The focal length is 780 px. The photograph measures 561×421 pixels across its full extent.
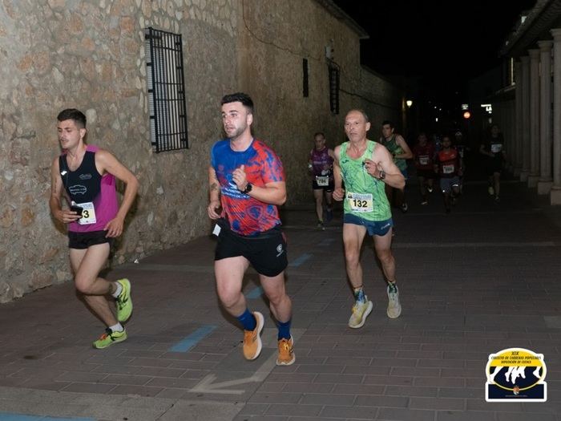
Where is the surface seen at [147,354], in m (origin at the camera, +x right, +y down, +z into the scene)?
(-1.05, 1.13, 6.13)

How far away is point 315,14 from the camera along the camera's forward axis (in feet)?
71.5

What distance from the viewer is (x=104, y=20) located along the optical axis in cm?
1002

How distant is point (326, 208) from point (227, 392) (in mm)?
10424

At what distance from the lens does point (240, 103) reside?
5309 mm

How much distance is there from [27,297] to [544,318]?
17.2ft

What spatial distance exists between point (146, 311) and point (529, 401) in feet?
13.6

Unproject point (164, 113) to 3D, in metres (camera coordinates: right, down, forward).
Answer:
(-1.74, -1.45, 11.71)

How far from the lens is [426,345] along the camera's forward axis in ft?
20.1

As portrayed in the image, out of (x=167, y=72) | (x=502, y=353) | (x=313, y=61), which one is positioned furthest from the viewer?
(x=313, y=61)

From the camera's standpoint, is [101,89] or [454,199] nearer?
[101,89]

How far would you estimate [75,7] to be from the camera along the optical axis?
30.8 feet

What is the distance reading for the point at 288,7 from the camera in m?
18.8

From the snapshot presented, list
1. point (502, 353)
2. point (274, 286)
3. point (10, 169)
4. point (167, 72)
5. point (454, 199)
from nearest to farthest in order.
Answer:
1. point (502, 353)
2. point (274, 286)
3. point (10, 169)
4. point (167, 72)
5. point (454, 199)

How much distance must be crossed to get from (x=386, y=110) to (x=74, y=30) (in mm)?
32082

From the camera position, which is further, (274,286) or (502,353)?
(274,286)

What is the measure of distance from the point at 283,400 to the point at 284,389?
0.70 feet

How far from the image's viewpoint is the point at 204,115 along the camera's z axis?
43.1 feet

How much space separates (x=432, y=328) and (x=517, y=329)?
2.28 feet

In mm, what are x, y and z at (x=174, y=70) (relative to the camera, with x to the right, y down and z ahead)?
(-1637, -2150, 12039)

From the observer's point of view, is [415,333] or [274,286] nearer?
[274,286]

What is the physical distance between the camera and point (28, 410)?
4938 millimetres

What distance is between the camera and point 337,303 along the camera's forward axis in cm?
781
